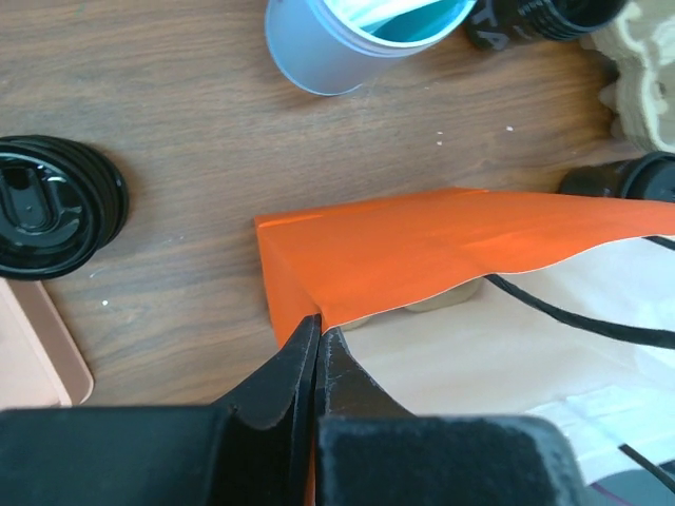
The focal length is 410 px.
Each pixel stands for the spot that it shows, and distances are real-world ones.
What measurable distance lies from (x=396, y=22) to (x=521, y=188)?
25.0 cm

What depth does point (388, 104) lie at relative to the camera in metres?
0.39

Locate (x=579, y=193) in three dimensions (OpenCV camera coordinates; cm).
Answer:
(24.9, -6.7, 43.2)

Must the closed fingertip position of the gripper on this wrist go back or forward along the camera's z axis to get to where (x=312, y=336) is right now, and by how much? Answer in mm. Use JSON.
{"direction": "back", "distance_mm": 29}

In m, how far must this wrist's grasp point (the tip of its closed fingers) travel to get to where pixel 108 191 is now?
0.22

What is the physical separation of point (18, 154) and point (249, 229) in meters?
0.18

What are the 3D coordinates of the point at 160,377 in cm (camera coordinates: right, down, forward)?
(-17.1, 11.3, 38.1)

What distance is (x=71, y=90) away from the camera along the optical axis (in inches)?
12.43

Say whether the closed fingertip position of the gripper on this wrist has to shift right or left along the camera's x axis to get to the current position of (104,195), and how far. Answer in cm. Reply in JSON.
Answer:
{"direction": "left", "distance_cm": 15.5}

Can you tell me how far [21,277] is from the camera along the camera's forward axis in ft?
0.87

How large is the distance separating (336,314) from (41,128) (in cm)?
31.5

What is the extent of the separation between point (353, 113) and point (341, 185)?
67 mm

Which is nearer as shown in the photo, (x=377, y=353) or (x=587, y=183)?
(x=377, y=353)

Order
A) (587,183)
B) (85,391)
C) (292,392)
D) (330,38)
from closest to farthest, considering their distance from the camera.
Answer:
(292,392), (330,38), (85,391), (587,183)

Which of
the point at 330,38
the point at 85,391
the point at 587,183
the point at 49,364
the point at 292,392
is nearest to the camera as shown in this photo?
the point at 292,392

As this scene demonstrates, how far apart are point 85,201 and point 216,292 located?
0.478 ft

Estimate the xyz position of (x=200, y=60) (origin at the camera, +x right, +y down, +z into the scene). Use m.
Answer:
(-0.119, -0.162, 0.338)

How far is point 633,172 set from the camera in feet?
1.22

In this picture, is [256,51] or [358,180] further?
[358,180]

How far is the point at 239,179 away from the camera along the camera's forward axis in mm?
366

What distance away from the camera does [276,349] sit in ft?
1.34

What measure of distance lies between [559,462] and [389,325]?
34.8 centimetres

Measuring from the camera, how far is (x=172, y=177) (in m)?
0.35

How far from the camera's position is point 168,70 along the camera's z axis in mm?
332

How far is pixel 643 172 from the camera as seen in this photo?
0.37 meters

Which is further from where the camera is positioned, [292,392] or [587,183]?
[587,183]

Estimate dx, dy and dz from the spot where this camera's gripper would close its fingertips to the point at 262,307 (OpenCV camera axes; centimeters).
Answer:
(-7.1, 2.4, 24.7)
